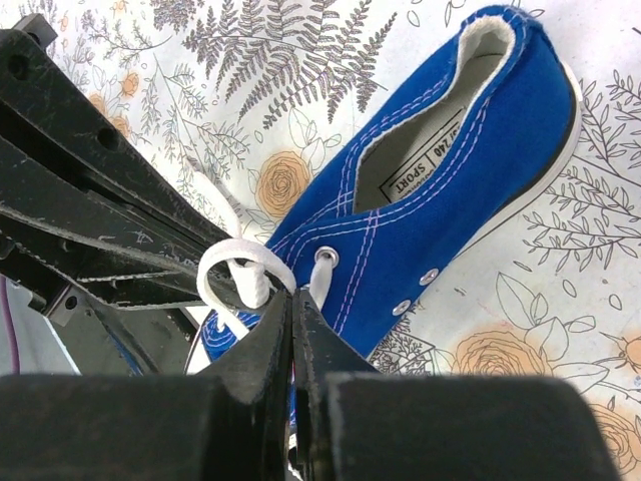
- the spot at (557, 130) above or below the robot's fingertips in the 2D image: above
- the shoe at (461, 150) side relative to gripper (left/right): right
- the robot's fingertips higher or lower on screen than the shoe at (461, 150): lower
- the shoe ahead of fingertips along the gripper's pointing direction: 2.6 cm
